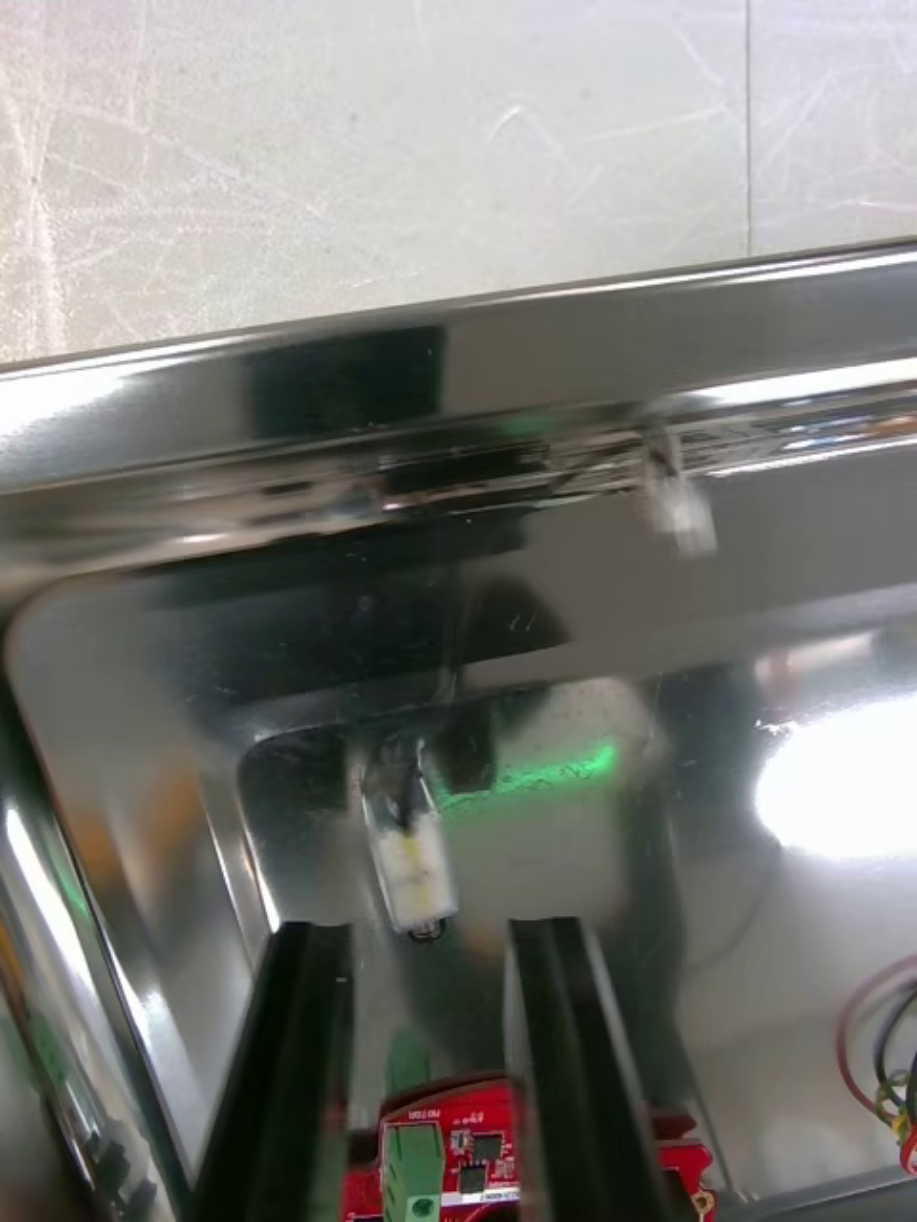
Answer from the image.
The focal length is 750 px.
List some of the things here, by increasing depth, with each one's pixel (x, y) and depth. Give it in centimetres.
metal tray: [631, 566]; 11.7 cm
red circuit board: [472, 1117]; 14.4 cm

